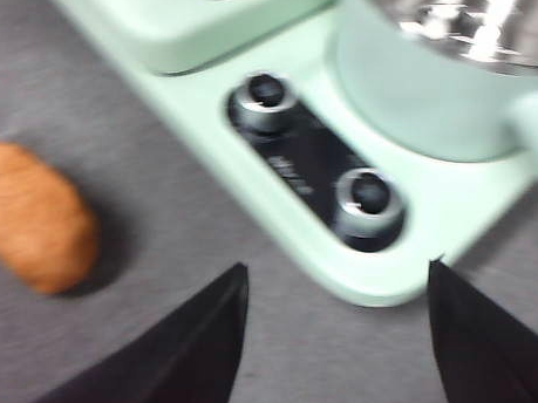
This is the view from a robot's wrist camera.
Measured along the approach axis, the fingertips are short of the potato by 14.1cm.
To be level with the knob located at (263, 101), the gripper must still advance 18.7cm.
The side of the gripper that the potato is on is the left.
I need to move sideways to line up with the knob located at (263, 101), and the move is 4.2cm to the left.
